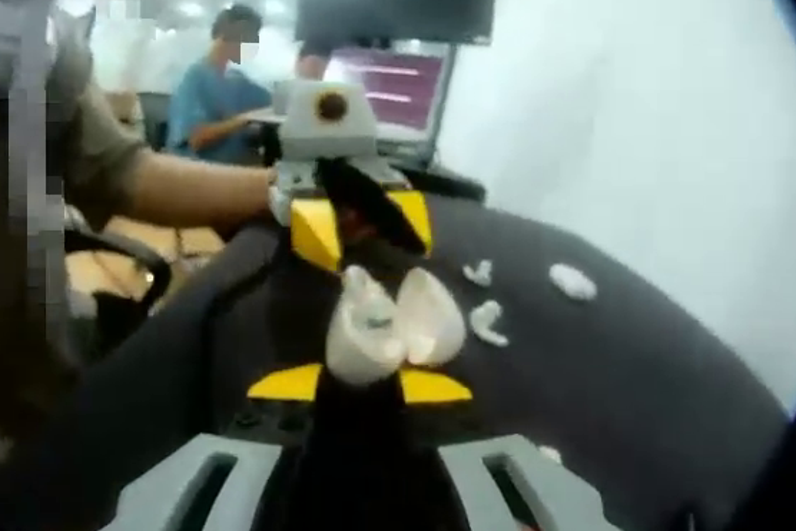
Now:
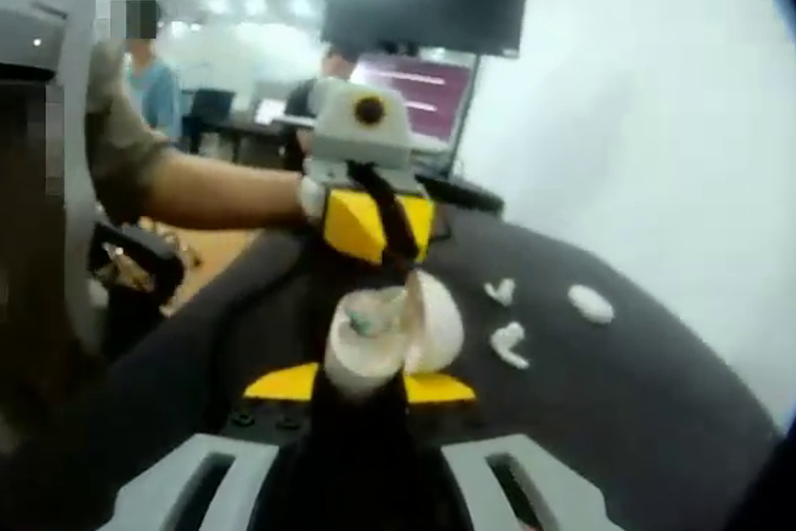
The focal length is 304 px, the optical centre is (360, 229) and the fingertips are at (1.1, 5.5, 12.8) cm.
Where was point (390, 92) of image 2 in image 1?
[359, 85]
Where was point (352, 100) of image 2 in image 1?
[314, 99]
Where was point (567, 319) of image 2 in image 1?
[548, 298]
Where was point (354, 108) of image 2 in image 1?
[315, 106]
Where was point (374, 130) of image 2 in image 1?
[337, 126]
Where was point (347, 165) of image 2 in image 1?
[318, 160]
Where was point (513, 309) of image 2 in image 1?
[491, 290]
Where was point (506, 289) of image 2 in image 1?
[483, 271]
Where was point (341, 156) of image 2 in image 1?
[314, 150]
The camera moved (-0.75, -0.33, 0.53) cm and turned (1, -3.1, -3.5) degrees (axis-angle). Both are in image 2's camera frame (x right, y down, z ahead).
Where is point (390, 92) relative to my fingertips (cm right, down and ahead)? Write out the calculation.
Same point in image 1: (359, 85)
Lens distortion: small
With the camera's turn undone = (359, 85) rotated by (-1, 3.1, 3.5) degrees = (384, 92)
Disparity in x = 384 − 390 = -6 px, too small to triangulate
Depth by eye ≈ 21.8 cm
Right of the camera ≈ 2.3 cm
Down from the camera ≈ -10.6 cm
From the fingertips = (right, down, depth) − fingertips = (2.3, -10.6, 21.8) − (1.1, 5.5, 12.8) = (1.2, -16.1, 9.0) cm
Would closing now pinch that exact spot? no
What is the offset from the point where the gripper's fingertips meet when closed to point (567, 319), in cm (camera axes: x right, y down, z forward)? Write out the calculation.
Same point in image 1: (548, 298)
Lens distortion: too large to triangulate
Depth by eye ≈ 23.0 cm
Right of the camera ≈ 19.6 cm
Down from the camera ≈ 8.6 cm
From the fingertips = (right, down, depth) − fingertips = (19.6, 8.6, 23.0) − (1.1, 5.5, 12.8) = (18.5, 3.1, 10.2) cm
Would closing now pinch that exact spot? no
